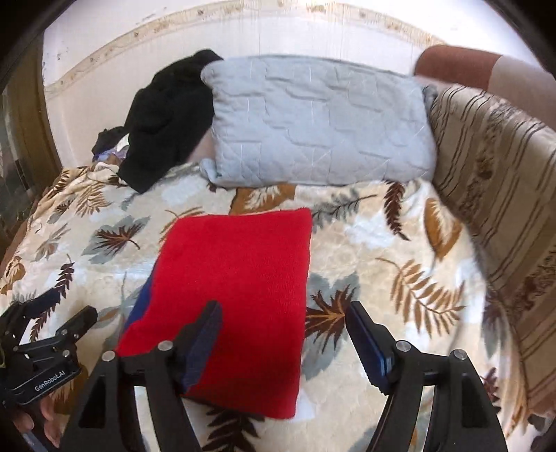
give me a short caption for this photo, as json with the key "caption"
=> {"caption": "red cloth on a leafy bed cover in front of robot grippers"}
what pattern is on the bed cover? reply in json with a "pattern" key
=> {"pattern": "leaves in brown, tan and grey on a pale background"}
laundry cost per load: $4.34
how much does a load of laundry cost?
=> a load of laundry costs $4.34.
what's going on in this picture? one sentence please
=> a folded red cloth lies on a leaf-patterned bed cover, with a grey quilted pillow and some dark fabric behind it and black gripper parts at the bottom edge.
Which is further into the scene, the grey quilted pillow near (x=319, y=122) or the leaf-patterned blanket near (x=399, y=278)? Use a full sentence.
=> Comparing the grey quilted pillow near (x=319, y=122) with the leaf-patterned blanket near (x=399, y=278), the object at greater depth is the grey quilted pillow.
